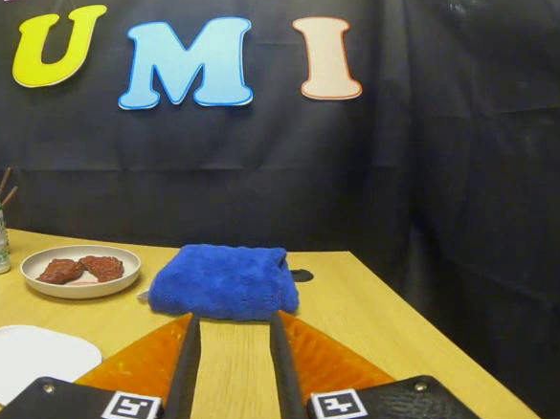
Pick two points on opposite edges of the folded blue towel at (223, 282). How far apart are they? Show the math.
Actual span ≈ 18.1 cm
Edges: (153, 279), (295, 286)
Span in the image = √((295 - 153)² + (286 - 279)²) = 142 px
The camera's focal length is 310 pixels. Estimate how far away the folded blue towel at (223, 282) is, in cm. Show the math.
Distance = focal length · actual span / span in the image = 310 · 18.1 / 142 = 39.5 cm
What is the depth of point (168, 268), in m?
0.39
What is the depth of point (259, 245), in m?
0.76
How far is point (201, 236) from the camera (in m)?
0.76
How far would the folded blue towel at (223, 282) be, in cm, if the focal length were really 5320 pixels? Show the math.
Distance = focal length · actual span / span in the image = 5320 · 18.1 / 142 = 678.1 cm
